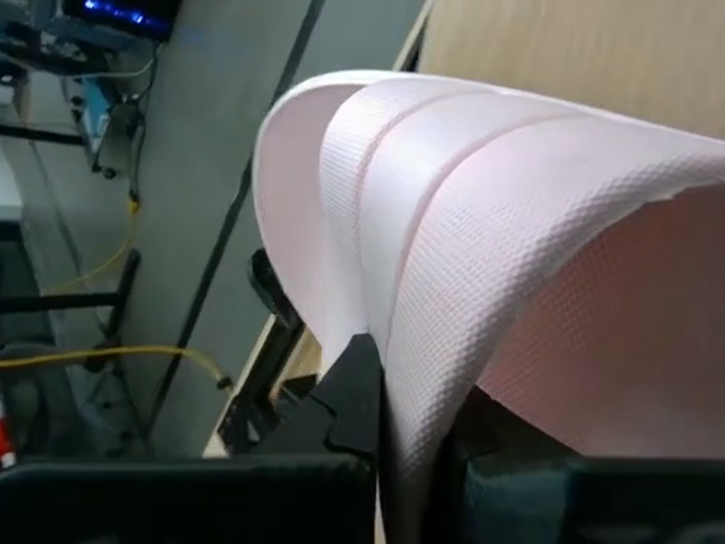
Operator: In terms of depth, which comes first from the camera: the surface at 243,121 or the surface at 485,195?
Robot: The surface at 485,195
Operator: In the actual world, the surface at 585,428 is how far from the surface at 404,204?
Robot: 0.09 m
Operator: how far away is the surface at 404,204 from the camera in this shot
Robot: 0.09 m
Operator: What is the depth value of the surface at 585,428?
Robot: 0.14 m
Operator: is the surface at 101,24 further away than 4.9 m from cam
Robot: No
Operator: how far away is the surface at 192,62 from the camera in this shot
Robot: 2.40 m
